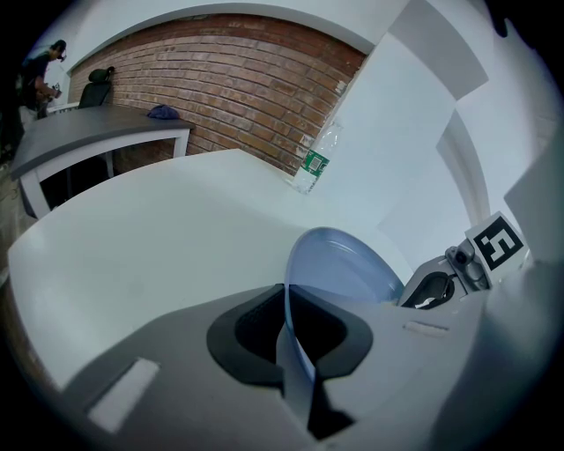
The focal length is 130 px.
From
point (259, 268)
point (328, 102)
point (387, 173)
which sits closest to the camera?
point (259, 268)

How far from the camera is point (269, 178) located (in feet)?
1.154

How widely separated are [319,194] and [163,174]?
1.444 ft

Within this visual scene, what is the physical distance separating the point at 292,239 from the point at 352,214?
15.67 inches

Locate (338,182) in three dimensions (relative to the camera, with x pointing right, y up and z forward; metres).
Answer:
(0.207, 0.150, 0.464)

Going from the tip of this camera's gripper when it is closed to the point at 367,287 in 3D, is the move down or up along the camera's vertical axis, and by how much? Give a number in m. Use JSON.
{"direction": "down", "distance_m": 0.051}

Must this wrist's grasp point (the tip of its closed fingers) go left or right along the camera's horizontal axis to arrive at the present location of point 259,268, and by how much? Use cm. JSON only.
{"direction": "left", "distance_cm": 3.4}

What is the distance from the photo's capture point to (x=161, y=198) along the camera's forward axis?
0.441 ft

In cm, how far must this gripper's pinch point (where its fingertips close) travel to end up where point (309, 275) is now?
5.0

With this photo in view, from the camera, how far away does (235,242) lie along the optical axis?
14.9cm

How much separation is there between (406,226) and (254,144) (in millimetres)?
853

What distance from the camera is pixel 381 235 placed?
0.491 meters

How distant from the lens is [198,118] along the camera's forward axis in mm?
534

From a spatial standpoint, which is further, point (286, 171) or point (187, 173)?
point (286, 171)

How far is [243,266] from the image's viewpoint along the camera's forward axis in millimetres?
131

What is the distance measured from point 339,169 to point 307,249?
1.290ft

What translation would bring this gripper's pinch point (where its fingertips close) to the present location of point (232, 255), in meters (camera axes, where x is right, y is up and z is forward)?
(-0.062, 0.018, 0.024)

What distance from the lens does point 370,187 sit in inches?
17.72

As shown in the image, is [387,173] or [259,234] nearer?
[259,234]

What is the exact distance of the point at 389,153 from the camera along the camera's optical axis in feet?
1.221

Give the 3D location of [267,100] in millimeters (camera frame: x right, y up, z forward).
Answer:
(-73, 561, 480)

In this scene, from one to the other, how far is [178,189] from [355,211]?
1.882 feet

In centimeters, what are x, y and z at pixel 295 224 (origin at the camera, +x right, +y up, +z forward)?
(2.2, -0.2, 24.0)

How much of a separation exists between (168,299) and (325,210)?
373 millimetres

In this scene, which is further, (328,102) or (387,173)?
(328,102)

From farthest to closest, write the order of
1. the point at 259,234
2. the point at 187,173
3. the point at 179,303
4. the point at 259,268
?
the point at 187,173
the point at 259,234
the point at 259,268
the point at 179,303

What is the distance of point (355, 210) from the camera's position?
0.512 metres
